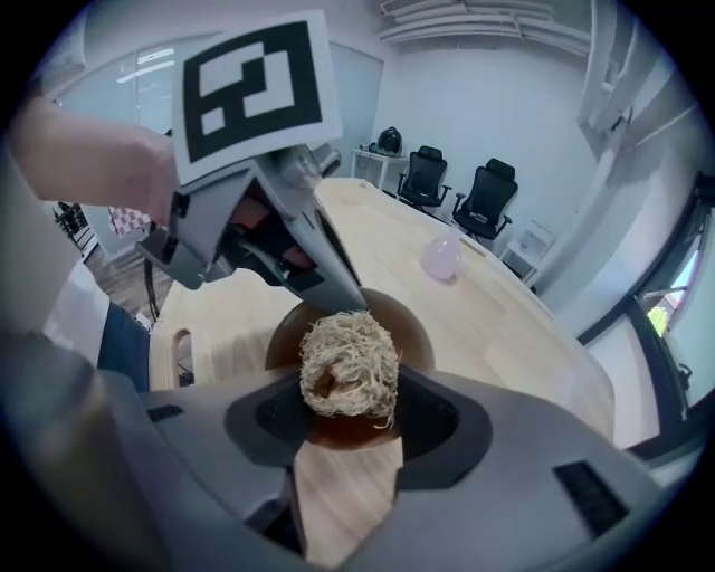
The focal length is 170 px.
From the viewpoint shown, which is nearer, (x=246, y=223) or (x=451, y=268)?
(x=246, y=223)

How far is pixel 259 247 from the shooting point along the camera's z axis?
80 millimetres

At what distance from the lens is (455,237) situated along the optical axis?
0.911 ft

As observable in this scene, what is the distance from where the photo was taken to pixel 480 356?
20.2 cm

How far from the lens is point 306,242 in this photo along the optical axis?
0.076 m

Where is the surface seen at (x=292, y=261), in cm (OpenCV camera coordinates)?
(-3.5, -1.2, 8.6)

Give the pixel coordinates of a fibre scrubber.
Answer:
[349,375]

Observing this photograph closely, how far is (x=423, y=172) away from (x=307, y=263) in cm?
248.6

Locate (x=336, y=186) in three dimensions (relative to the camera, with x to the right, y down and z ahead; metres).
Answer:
(-0.089, -0.422, 0.667)

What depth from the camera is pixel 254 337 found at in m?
0.187

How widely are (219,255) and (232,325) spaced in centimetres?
15.2

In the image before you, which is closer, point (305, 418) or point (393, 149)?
point (305, 418)

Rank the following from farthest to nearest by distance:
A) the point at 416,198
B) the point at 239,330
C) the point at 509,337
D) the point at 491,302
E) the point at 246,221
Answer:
the point at 416,198, the point at 491,302, the point at 509,337, the point at 239,330, the point at 246,221

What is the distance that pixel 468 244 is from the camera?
17.80 inches

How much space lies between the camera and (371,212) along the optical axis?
1.626 ft

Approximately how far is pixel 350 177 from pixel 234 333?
317.7 cm

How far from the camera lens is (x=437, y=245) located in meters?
0.301

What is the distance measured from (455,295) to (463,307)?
28 mm
